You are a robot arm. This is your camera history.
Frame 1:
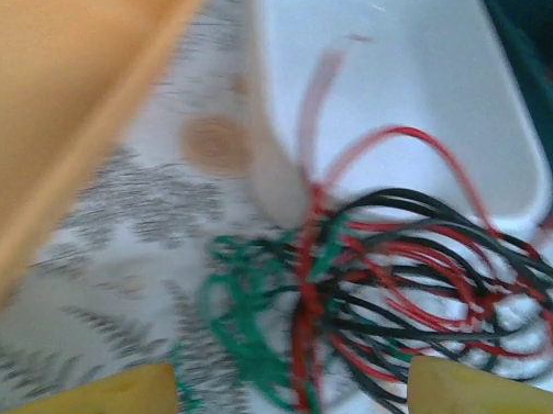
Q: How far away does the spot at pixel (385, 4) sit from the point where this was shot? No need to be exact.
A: Roughly 35 centimetres.
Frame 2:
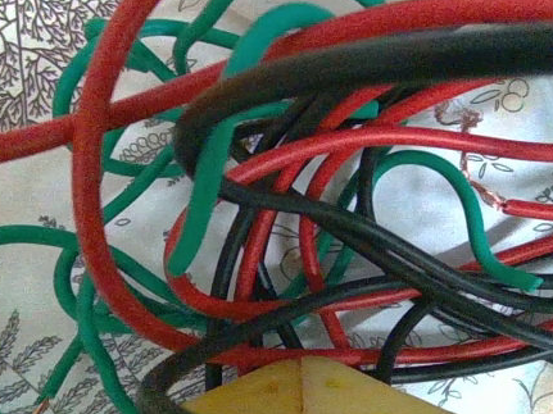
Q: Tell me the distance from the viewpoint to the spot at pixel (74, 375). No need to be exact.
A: Roughly 11 centimetres.
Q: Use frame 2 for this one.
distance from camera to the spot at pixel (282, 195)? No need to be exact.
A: Roughly 9 centimetres.
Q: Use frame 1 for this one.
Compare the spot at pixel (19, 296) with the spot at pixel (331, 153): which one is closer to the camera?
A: The spot at pixel (19, 296).
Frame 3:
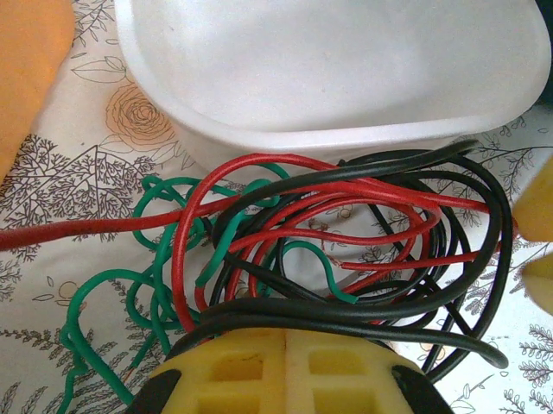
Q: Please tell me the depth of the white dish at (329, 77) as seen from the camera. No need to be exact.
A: Roughly 19 centimetres.
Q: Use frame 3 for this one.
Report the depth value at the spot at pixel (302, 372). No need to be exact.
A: Roughly 6 centimetres.
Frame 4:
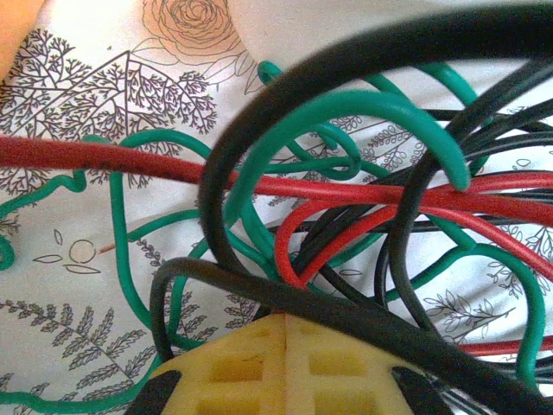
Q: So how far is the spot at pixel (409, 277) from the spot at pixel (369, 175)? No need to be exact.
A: Roughly 4 centimetres.
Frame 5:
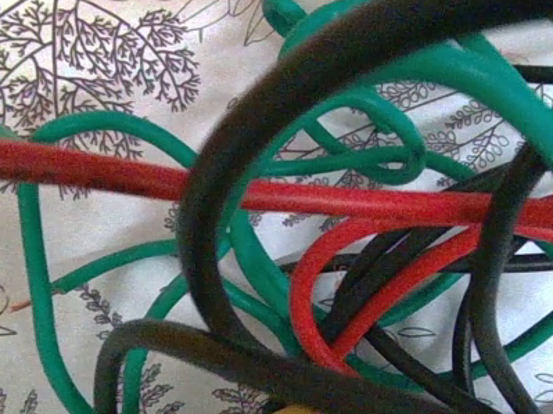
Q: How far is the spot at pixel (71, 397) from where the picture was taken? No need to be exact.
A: Roughly 10 centimetres.
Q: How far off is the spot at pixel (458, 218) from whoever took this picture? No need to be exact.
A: Roughly 7 centimetres.
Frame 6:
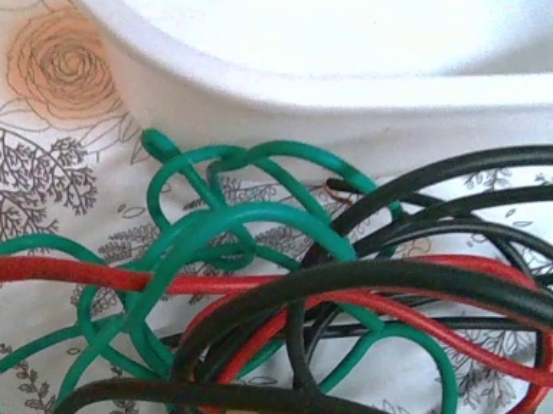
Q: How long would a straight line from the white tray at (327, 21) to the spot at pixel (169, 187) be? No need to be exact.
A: Roughly 7 centimetres.
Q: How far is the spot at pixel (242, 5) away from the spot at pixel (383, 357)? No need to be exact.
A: Roughly 11 centimetres.
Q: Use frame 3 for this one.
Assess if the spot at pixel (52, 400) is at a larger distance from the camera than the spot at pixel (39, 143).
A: No.
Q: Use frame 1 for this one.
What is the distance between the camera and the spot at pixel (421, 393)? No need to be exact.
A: Roughly 8 centimetres.
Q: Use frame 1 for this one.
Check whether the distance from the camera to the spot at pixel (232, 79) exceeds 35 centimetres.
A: No.
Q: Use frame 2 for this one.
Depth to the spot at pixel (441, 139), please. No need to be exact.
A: Roughly 9 centimetres.
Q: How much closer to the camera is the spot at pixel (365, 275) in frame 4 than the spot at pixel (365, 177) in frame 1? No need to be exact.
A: 16 centimetres.
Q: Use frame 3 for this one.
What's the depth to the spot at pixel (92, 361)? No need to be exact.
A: Roughly 13 centimetres.
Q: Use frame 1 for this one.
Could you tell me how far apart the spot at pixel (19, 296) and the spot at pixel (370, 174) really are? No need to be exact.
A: Roughly 20 centimetres.
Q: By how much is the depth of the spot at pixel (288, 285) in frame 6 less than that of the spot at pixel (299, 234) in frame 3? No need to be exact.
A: 5 centimetres.
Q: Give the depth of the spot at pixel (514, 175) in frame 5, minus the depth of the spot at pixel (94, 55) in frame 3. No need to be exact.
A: -11 centimetres.
